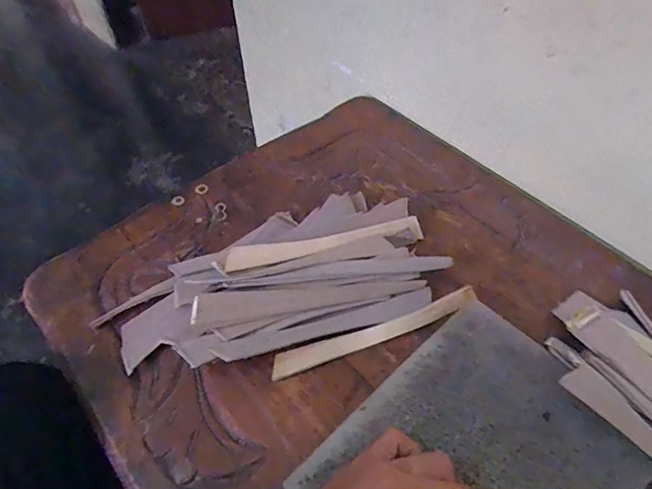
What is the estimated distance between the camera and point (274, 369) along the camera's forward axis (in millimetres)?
364

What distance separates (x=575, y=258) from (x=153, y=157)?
95.2 cm

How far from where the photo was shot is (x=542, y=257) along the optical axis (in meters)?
0.444

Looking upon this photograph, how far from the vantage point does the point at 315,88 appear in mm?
741

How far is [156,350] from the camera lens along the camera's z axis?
372 mm

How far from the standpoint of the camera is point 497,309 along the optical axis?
39.4cm

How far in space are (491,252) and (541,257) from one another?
4.9 centimetres

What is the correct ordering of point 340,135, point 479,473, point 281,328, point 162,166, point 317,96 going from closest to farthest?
point 479,473
point 281,328
point 340,135
point 317,96
point 162,166

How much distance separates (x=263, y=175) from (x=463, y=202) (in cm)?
21.6

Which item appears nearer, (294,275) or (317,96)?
(294,275)

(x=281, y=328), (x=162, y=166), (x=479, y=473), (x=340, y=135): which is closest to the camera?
(x=479, y=473)

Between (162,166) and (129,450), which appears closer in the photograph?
(129,450)

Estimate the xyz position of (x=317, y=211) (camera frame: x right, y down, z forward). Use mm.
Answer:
(-9, -33, 455)

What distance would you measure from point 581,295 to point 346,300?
20.9 cm

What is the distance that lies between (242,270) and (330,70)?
405 millimetres

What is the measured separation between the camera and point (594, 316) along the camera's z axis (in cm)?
36.6

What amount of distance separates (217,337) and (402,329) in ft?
0.497

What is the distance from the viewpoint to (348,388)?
1.180ft

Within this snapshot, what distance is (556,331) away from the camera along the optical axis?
0.383 meters

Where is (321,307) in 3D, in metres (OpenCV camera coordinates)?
(-0.004, 0.053, 0.386)

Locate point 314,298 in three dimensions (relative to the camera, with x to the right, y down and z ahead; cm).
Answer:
(-1.0, 4.6, 38.9)

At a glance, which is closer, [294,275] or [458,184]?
[294,275]

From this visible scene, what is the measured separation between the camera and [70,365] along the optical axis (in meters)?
0.377
